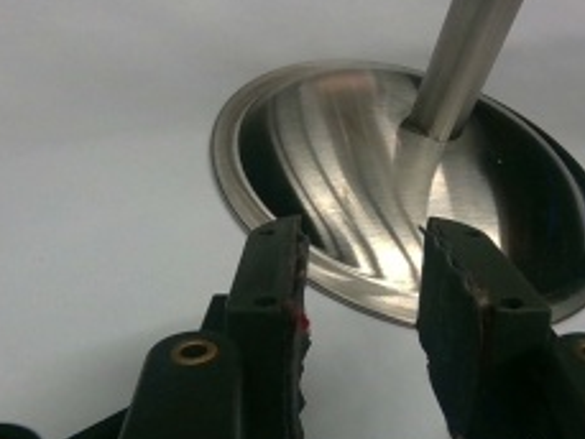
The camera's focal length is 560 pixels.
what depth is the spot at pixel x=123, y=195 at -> 17.1 centimeters.
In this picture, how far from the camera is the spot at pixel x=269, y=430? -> 7.7 centimeters.
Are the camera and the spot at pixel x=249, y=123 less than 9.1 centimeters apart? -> No.
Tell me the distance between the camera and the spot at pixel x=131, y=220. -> 16.4 centimeters.
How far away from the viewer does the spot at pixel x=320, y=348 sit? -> 14.2 centimeters.
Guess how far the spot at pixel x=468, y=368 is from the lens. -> 7.8 centimeters.
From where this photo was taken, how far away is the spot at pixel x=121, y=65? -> 22.4 centimeters.
